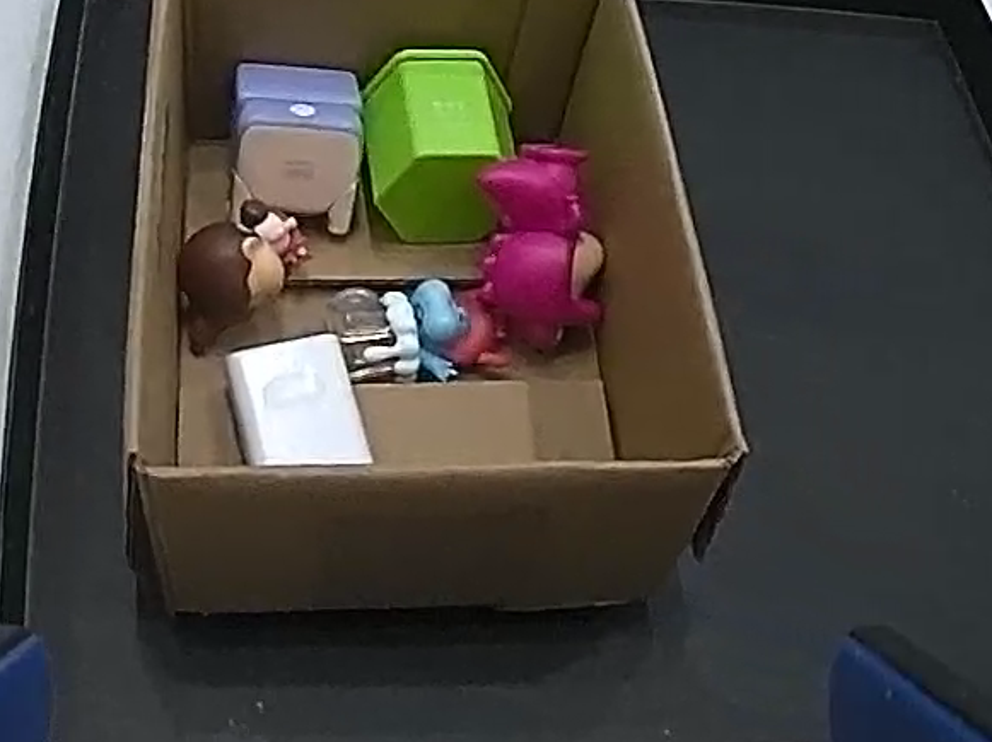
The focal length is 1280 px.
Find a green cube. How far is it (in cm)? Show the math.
Position in the image: (439, 140)
Endpoints: (437, 48), (437, 243)
Apparent size = 243 - 48 = 195 px
True size ≈ 7.0 cm
Depth = focal length * true size / apparent size = 1280 * 7.0 / 195 = 45.9 cm
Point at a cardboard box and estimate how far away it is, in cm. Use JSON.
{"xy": [425, 546], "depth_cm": 34.1}
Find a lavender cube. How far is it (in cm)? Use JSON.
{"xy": [291, 149], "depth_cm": 42.7}
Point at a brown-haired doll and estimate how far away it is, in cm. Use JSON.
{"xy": [226, 273], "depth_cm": 40.7}
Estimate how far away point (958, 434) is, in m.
0.47
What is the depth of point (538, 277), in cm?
41.9
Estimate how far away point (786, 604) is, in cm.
41.9
